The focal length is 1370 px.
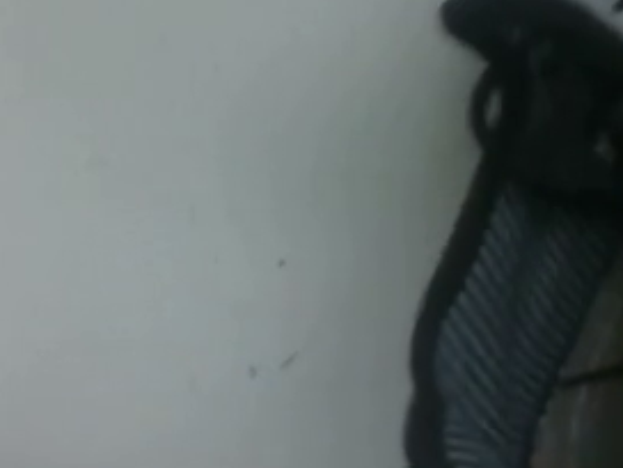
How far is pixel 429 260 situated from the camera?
36.8cm

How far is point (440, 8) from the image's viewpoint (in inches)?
15.01

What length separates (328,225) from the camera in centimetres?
38.7

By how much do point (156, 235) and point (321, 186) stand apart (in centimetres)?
6.0

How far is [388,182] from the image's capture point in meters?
0.380

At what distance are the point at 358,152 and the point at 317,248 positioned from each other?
3.0 centimetres

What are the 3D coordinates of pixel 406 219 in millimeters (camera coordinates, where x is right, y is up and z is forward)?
(26, 4, 375)

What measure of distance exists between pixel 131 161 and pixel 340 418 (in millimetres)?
113

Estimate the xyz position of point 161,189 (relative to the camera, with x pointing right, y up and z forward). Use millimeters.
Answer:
(-46, 14, 423)

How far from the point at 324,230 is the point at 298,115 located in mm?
37

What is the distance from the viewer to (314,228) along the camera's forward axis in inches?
15.34

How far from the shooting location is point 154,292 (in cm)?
41.7

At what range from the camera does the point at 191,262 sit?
0.411m

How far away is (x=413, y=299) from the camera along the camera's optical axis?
369 mm

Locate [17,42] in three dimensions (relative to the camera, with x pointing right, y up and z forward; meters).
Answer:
(-0.101, 0.066, 0.470)

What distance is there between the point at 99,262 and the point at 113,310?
0.017 meters

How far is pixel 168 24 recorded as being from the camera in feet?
1.426

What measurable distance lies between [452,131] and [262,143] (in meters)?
0.062
